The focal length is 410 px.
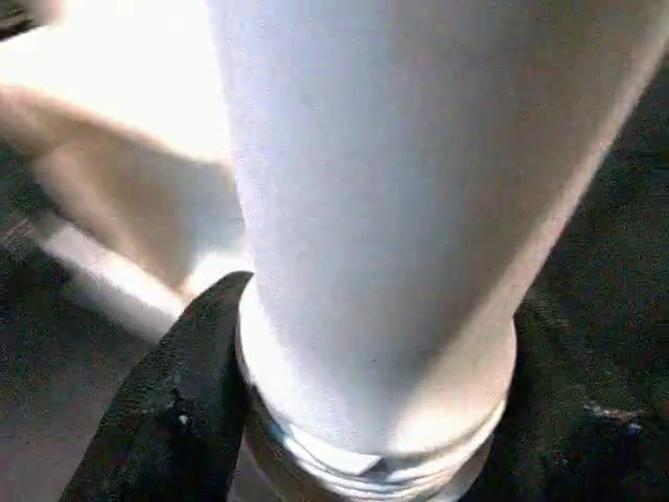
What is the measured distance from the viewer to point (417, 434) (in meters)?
0.066

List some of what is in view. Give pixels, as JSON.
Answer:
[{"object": "tilted leg", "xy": [397, 210]}]
